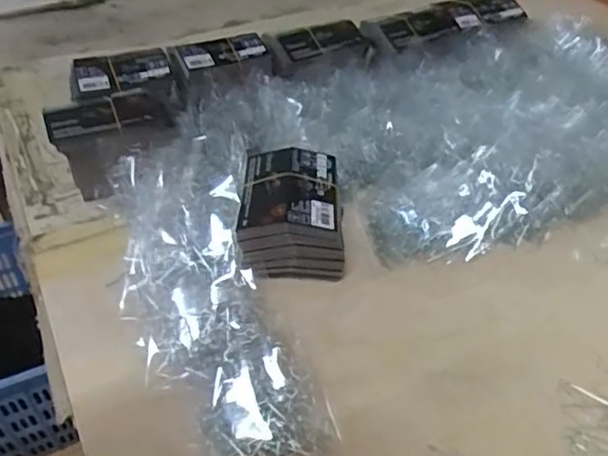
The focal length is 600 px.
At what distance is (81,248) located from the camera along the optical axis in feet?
1.729

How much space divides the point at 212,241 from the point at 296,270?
0.071 meters

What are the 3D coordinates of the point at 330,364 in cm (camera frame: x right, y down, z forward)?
(1.9, 9.8, 43.4)

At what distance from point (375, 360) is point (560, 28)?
50.9 centimetres

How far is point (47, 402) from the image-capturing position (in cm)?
101.2

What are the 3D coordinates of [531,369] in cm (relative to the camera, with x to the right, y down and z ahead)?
(16.1, 10.1, 43.2)

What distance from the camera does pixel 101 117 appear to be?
0.553m

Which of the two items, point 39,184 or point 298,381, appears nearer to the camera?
point 298,381

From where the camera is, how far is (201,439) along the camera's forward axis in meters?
0.382

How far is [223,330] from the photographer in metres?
0.428

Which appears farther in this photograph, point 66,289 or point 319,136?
point 319,136

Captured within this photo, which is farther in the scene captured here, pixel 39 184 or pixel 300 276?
pixel 39 184

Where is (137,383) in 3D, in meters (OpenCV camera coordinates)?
(-0.116, 0.108, 0.418)

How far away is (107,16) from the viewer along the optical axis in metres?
0.957

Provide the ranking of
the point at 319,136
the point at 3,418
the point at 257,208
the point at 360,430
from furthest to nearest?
1. the point at 3,418
2. the point at 319,136
3. the point at 257,208
4. the point at 360,430

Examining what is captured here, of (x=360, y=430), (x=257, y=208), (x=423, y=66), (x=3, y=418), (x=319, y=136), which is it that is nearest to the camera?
(x=360, y=430)

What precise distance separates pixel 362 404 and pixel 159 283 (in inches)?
7.12

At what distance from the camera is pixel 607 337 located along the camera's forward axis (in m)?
0.451

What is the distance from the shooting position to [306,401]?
1.305 feet

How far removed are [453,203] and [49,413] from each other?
32.52 inches

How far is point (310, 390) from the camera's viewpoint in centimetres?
40.5

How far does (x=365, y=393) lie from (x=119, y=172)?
0.986 ft

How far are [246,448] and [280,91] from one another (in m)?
0.377
